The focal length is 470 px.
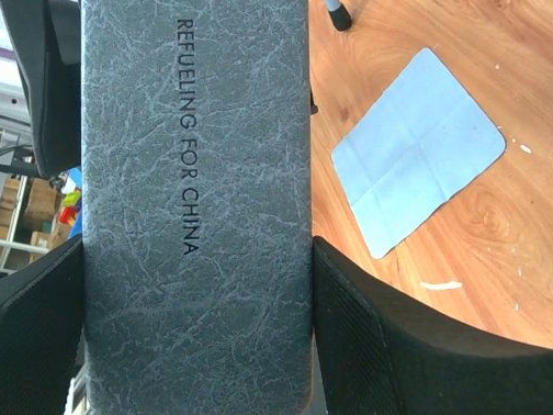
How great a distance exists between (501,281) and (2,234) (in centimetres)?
467.3

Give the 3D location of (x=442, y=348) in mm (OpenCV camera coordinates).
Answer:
(22, 19, 67)

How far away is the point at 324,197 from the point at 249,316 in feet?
1.19

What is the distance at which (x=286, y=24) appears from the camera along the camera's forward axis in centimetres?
12.5

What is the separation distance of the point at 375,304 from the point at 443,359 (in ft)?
0.10

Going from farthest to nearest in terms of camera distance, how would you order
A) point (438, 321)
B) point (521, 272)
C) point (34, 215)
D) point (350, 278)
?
point (34, 215), point (521, 272), point (350, 278), point (438, 321)

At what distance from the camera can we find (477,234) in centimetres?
33.5

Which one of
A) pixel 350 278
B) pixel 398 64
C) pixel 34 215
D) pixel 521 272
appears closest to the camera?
pixel 350 278

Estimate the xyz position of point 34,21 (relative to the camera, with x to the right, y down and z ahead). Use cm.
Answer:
(-10.6, -8.1, 19.1)

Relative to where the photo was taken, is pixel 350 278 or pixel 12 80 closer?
pixel 350 278

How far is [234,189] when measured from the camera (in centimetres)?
12.8

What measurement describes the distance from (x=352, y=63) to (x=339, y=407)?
44.0cm

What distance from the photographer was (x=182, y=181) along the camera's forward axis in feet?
0.41

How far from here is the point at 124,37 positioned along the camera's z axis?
0.12m

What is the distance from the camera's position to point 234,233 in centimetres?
13.0

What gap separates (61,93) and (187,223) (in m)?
0.10

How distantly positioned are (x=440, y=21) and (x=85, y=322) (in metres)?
0.39

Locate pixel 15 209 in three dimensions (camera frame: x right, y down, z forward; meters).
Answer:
(-2.478, 0.021, 4.232)

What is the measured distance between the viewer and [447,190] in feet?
1.20

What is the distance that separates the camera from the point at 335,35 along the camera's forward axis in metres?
0.54

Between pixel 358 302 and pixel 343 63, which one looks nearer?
pixel 358 302

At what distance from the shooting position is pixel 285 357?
131 millimetres
